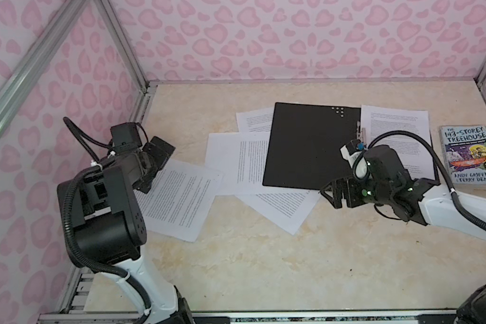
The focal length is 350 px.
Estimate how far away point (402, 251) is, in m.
0.865
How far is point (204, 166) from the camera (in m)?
1.036
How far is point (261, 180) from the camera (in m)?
0.987
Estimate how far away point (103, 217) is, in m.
0.509
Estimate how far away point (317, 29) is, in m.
1.112
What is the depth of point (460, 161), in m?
0.999
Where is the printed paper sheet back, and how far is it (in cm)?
(252, 121), 112.9 cm
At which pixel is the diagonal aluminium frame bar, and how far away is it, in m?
(34, 59), 0.732 m
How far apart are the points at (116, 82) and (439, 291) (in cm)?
107.7
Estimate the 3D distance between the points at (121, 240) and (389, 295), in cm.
60.2
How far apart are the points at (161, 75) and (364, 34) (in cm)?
71.8
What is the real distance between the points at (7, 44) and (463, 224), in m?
0.907
